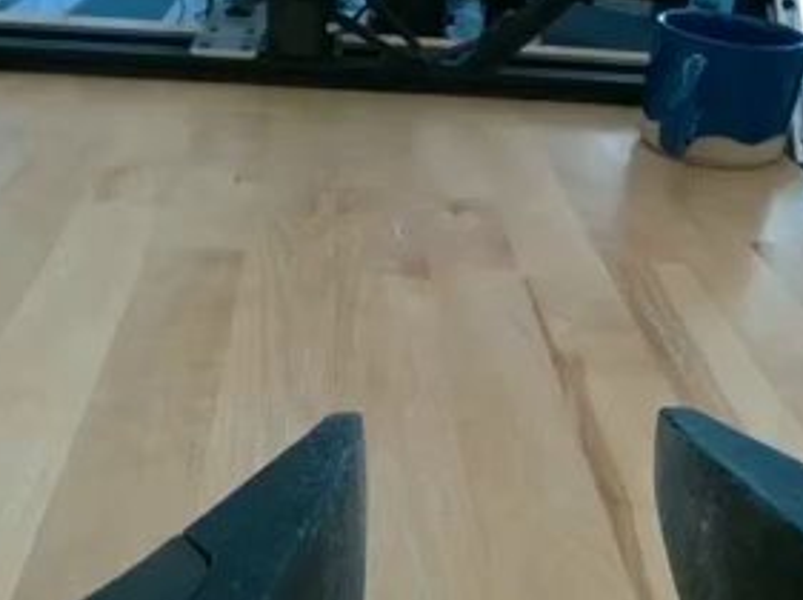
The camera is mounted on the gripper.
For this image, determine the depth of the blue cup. ~59.8 centimeters
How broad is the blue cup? ~9.7 centimeters
